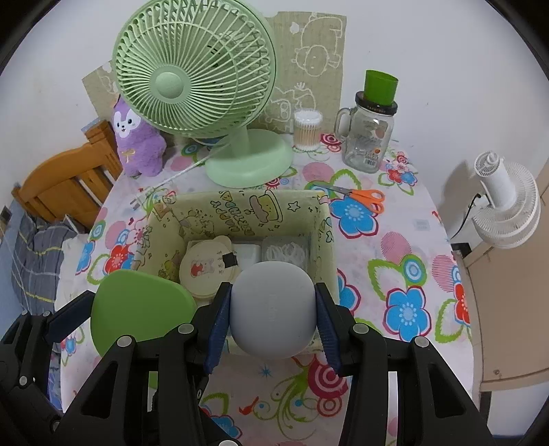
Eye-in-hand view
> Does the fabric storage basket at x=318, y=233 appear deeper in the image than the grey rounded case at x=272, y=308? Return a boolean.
true
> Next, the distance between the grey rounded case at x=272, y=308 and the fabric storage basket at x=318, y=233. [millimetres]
117
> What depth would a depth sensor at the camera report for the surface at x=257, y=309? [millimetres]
103
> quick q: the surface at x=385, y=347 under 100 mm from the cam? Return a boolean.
true
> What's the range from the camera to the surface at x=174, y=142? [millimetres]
458
